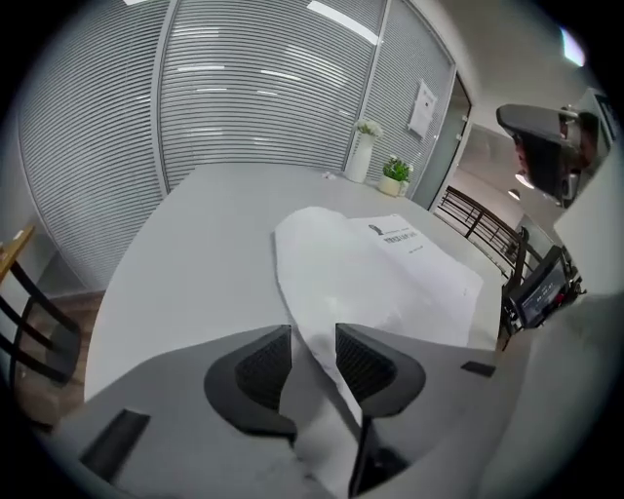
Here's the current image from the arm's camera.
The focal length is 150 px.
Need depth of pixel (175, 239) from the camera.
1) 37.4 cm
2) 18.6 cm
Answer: 2
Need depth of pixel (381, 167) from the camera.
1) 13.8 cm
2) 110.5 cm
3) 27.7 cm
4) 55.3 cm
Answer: 2
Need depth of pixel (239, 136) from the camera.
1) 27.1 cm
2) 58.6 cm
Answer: 2
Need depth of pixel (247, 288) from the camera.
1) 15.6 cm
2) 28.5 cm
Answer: 1
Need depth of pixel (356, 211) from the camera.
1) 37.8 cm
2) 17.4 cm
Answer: 1
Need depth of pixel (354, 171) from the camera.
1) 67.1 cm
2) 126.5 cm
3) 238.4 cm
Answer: 1
